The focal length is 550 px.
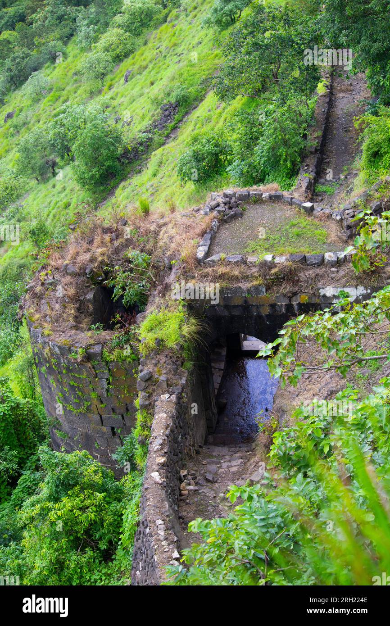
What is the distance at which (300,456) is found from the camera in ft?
16.6

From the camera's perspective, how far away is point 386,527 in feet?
6.51

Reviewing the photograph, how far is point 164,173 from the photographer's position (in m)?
24.1

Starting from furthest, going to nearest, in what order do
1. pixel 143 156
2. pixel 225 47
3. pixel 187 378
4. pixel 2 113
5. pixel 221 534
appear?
pixel 2 113, pixel 143 156, pixel 225 47, pixel 187 378, pixel 221 534

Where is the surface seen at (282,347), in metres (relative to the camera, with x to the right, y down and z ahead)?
(0.89, 0.35, 5.53)

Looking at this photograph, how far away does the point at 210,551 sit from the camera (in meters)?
4.46

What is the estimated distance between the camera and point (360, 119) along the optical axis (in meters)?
16.1

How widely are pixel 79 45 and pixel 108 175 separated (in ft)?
67.0

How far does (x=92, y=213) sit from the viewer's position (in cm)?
1952

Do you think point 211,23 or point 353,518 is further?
point 211,23

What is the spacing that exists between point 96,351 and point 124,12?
3581 cm

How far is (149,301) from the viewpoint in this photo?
456 inches

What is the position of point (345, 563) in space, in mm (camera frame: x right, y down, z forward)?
(640, 1066, 2330)

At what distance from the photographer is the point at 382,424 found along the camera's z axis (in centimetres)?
446

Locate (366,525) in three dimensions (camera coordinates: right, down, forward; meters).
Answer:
(0.64, 0.80, 2.05)

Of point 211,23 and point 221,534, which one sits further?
point 211,23

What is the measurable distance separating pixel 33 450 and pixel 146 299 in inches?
189

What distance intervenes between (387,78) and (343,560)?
48.2 ft

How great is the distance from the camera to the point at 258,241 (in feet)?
38.2

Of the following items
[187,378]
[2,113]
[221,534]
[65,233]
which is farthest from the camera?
[2,113]

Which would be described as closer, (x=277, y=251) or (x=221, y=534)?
(x=221, y=534)

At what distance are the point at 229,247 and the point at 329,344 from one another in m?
6.12

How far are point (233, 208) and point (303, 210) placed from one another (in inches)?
65.9
